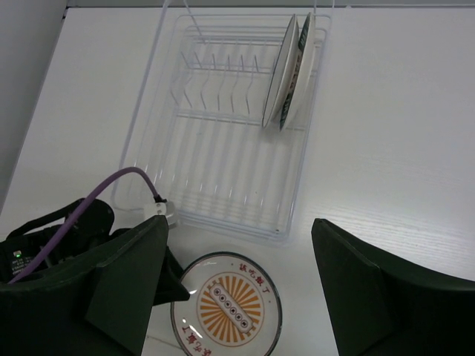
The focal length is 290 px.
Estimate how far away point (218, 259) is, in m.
0.532
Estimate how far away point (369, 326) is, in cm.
8.4
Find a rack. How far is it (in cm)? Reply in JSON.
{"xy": [228, 170], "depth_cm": 56.3}
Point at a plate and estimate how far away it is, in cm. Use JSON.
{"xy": [230, 317], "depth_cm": 50.7}
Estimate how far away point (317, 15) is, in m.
0.574
